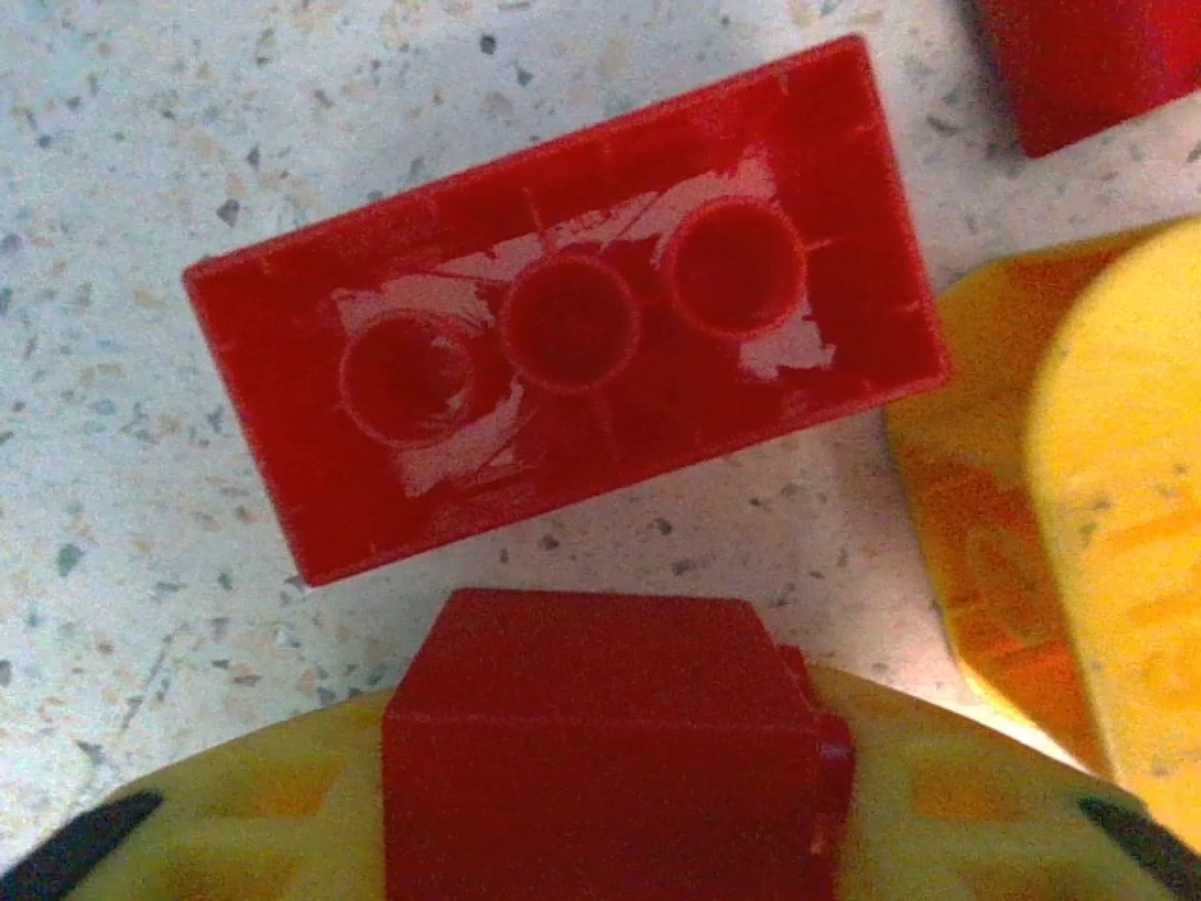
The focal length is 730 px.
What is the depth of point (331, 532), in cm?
7.0
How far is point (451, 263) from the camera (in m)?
0.073
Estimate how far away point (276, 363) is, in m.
0.069
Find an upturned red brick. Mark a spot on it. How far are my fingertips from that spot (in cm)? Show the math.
Where the fingertips would meet: at (610, 717), depth ≈ 9.3 cm
Upturned red brick: at (563, 308), depth ≈ 6.8 cm
Forward = object depth − fingertip depth = 6.8 − 9.3 = -2.5 cm
Right of the fingertips ≈ -0.5 cm
Down from the fingertips ≈ -4.7 cm
Total distance = √(forward² + right² + down²) = √((-2.5)² + (-0.5)² + (-4.7)²) = 5.3 cm
